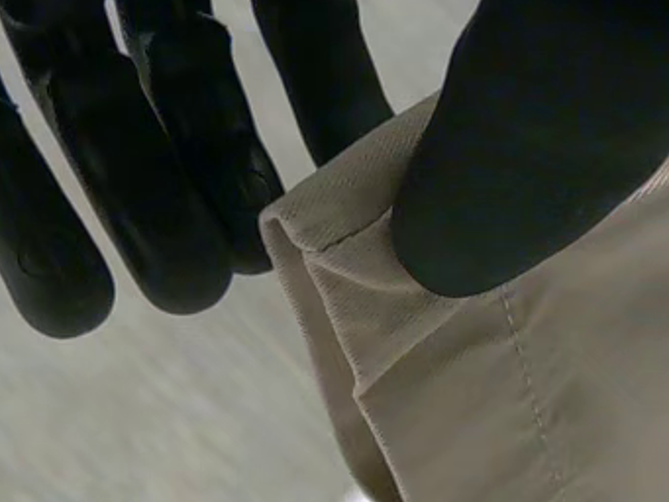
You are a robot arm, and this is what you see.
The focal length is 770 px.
Distance of point (212, 391) from the lens? I'd estimate 73.3 centimetres.
Distance of point (248, 38) from the lens? I'd estimate 78.8 centimetres.
Distance of point (307, 157) from the lens? I'd estimate 80.0 centimetres.
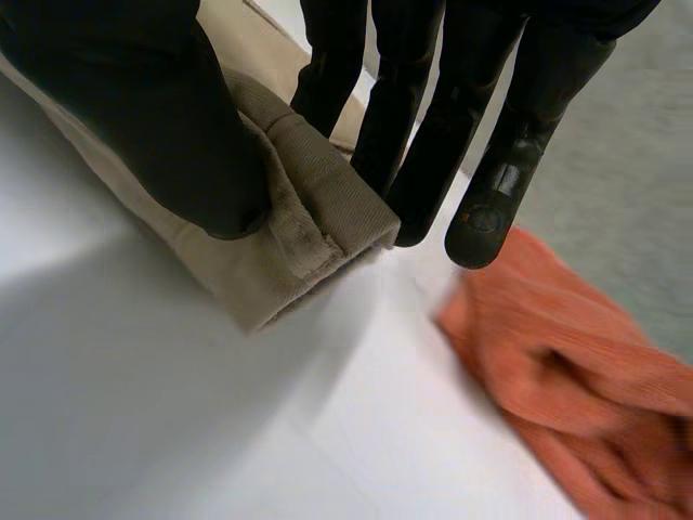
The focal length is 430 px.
Distance of point (46, 274) from the lens? I'd estimate 13.6 centimetres.
Distance of point (662, 489) from the lens? I'd estimate 23.3 centimetres.
Distance of point (510, 351) from the lens? I'd estimate 22.8 centimetres.
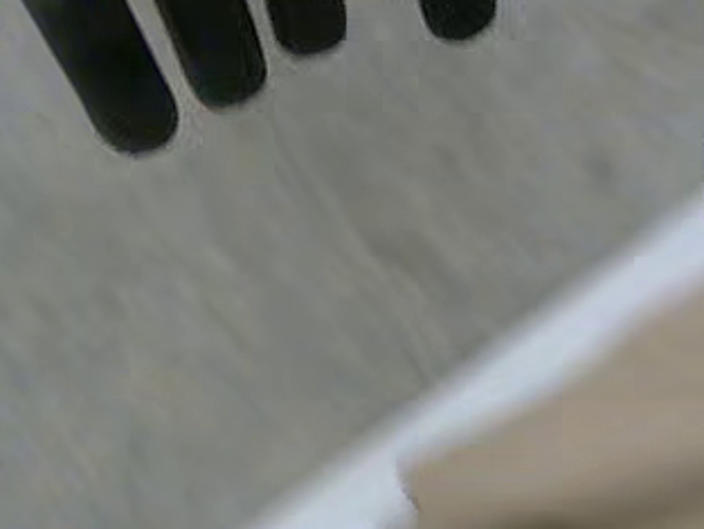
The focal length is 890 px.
Distance of point (421, 271) from the lens? I'd estimate 68.0 centimetres.
Distance of point (390, 246) from the lens? I'd estimate 67.3 centimetres.
Distance of point (426, 149) from the lens? I'd estimate 67.7 centimetres.
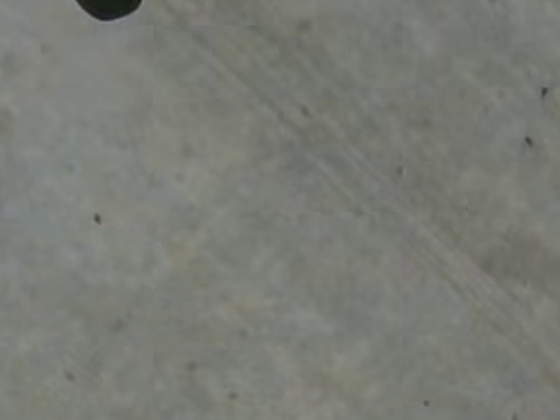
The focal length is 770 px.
Distance of point (191, 117) from the lens? I'd estimate 50.8 centimetres.
Distance of point (30, 14) from the lens? I'd estimate 51.8 centimetres.
Distance of point (263, 189) from the lens? I'd estimate 50.1 centimetres.
